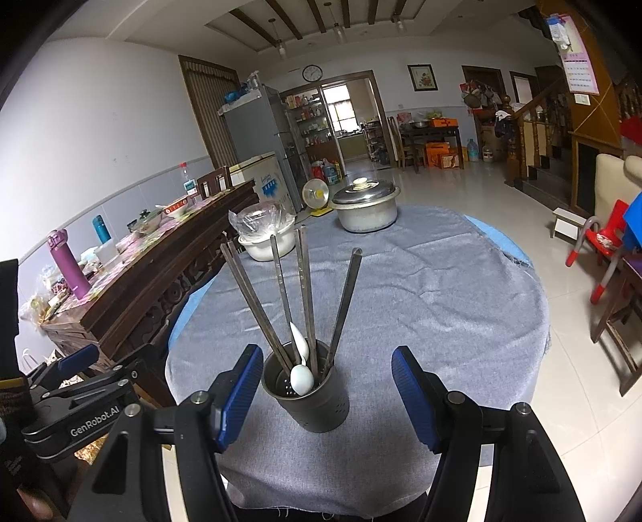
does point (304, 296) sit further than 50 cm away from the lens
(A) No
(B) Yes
A
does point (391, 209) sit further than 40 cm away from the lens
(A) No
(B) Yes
B
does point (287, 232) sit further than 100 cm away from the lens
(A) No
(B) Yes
A
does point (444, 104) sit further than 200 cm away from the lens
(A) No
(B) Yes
B
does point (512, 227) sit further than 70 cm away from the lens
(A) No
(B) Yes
B
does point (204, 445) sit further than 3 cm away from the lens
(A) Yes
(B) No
A
